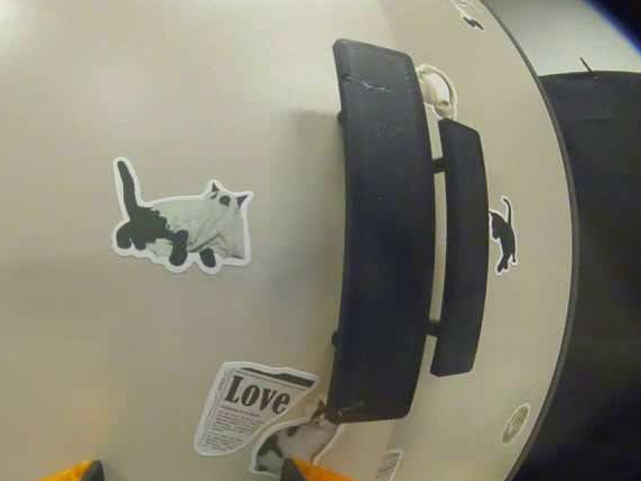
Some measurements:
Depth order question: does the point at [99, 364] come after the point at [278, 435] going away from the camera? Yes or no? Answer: no
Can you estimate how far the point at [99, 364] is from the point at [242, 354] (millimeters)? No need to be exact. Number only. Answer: 63
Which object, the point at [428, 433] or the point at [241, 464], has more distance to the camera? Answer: point at [428, 433]
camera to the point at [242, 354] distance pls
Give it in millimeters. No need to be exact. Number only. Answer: 144
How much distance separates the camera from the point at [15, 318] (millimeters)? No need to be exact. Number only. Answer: 106
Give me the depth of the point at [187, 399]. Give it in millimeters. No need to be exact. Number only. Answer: 132
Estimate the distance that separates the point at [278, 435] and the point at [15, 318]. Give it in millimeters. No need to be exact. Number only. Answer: 137
